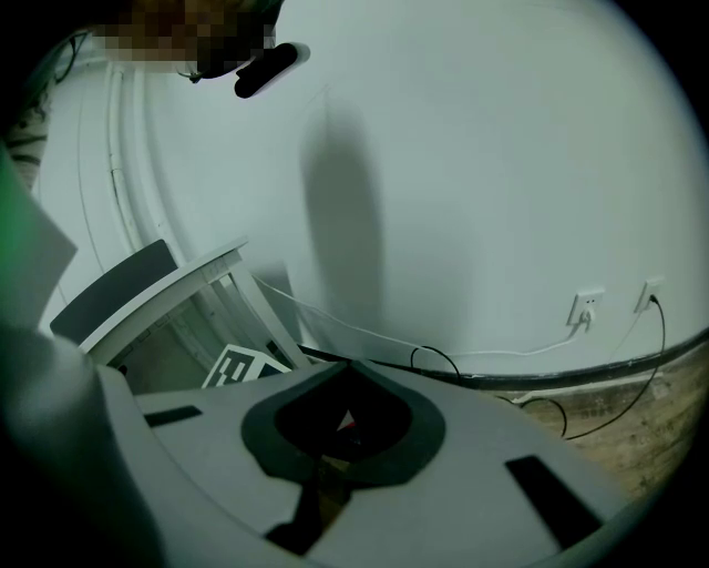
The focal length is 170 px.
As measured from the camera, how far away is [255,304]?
1.516ft

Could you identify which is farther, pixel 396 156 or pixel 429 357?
pixel 429 357

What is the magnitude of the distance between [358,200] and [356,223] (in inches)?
2.18

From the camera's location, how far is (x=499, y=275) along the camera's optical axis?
11.40 inches

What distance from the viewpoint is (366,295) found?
19.49 inches

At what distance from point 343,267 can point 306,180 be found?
0.256 m

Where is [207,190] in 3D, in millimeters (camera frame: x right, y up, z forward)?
(-711, 449, 610)

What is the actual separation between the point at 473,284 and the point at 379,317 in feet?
0.941

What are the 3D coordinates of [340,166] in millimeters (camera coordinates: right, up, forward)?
(-26, 252, 327)

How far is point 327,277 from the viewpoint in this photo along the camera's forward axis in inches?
20.93

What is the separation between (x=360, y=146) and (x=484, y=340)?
1.842ft

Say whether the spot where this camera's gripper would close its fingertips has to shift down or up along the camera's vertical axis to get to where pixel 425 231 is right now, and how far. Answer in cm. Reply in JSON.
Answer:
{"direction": "up", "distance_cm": 15.7}

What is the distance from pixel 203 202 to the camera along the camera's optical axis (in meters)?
0.684

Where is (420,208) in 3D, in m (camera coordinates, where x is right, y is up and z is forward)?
(0.135, 0.146, 0.304)

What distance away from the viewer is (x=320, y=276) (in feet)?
1.788

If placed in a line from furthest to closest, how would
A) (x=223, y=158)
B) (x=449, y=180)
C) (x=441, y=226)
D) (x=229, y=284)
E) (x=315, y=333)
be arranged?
1. (x=229, y=284)
2. (x=315, y=333)
3. (x=223, y=158)
4. (x=441, y=226)
5. (x=449, y=180)

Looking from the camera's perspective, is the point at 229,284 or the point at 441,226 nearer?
the point at 441,226

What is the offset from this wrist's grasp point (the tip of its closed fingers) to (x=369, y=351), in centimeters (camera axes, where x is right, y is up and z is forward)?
(7.5, -22.8, 54.2)

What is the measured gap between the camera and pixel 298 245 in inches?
20.34

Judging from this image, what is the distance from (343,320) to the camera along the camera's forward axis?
0.606 meters

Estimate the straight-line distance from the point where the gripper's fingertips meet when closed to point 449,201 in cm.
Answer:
32.2

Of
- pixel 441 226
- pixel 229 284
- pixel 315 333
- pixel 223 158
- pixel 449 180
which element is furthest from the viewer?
pixel 229 284

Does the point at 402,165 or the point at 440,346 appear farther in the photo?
the point at 440,346

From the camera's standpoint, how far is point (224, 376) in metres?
0.122

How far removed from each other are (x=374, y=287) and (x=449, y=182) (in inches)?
12.21

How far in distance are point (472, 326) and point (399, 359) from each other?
31.2 centimetres

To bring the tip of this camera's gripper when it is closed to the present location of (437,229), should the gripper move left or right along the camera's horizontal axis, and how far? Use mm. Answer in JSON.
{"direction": "right", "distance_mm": 177}
